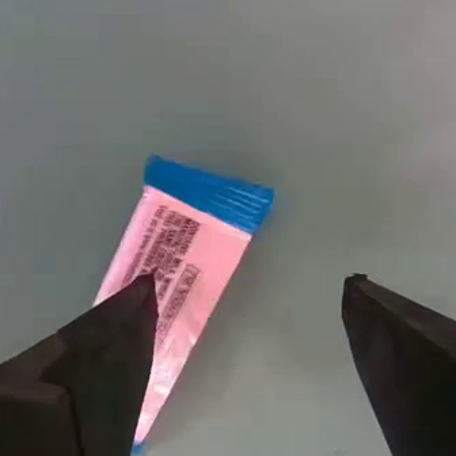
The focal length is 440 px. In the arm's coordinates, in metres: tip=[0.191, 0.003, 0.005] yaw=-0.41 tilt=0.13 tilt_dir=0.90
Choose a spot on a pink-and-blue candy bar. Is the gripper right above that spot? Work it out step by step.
Pink-and-blue candy bar: pixel (181, 289)
Going straight down, the gripper lands at: (245, 274)
Offset right in the picture ≈ -0.018 m
Offset up in the picture ≈ 0.003 m
Picture right, in the arm's axes = (cos(yaw), sin(yaw)) = (cos(-0.41), sin(-0.41)) = (0.917, -0.399)
Picture up, in the arm's axes = (-sin(yaw), cos(yaw)) = (0.399, 0.917)
Move = offset right × picture right + offset up × picture up = -0.018 × (0.917, -0.399) + 0.003 × (0.399, 0.917) = (-0.015, 0.010) m
Target = tip + move = (0.191, 0.003) + (-0.015, 0.010) = (0.176, 0.013) m
Distance to move = √((-0.015)² + 0.010²) = 0.018 m
Lined up (within 0.02 m)? 0.018 < 0.02, so yes
